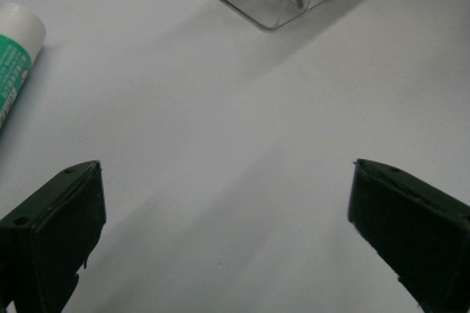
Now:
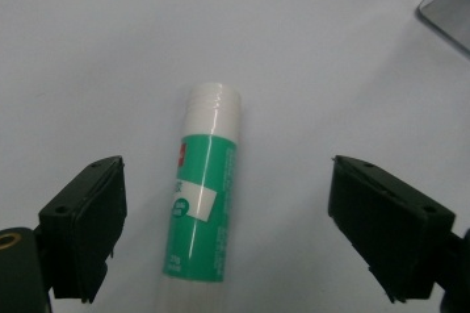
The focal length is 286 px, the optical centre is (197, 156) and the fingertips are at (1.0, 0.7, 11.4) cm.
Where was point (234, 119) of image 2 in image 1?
[27, 31]
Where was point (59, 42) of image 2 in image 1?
out of view
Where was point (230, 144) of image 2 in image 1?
[15, 44]
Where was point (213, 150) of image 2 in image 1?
out of view
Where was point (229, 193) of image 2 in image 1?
[3, 79]
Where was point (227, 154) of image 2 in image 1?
[9, 49]
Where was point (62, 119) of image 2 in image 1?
out of view
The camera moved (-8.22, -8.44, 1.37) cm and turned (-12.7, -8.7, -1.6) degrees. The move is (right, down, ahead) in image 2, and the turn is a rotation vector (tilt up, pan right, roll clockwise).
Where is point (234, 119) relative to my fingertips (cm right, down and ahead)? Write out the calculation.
In image 1: (27, 31)
Lens distortion: small
With the camera's turn undone = (27, 31) rotated by (12.7, 8.7, 1.6) degrees = (68, -45)
Parallax in x = 68 - 234 = -166 px
Pixels from centre = 68 - 197 = -129 px
Depth = (focal length · move right - pixels from centre · move ahead) / parallax = (286 · (-8.22) - (-129) · 1.37) / (-166) = (-2350.92 - (-176.73)) / (-166) = -2174.19 / (-166) = 13.1 cm
Right of the camera = (x - centre x) · depth / focal length = (234 - 197) · 13.1 / 286 = 1.7 cm
Down from the camera = (y - centre y) · depth / focal length = (119 - 156) · 13.1 / 286 = -1.7 cm
From the fingertips = (right, down, depth) - fingertips = (1.7, -1.7, 13.1) - (1.0, 0.7, 11.4) = (0.7, -2.4, 1.7) cm
Between the fingers? no
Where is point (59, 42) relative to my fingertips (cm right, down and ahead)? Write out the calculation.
In image 1: out of view, so can't triangulate
Depth by eye ≈ 16.8 cm
Right of the camera = (x - centre x) · depth / focal length = (59 - 197) · 16.8 / 286 = -8.1 cm
Down from the camera = (y - centre y) · depth / focal length = (42 - 156) · 16.8 / 286 = -6.7 cm
From the fingertips = (right, down, depth) - fingertips = (-8.1, -6.7, 16.8) - (1.0, 0.7, 11.4) = (-9.1, -7.4, 5.4) cm
Between the fingers? no
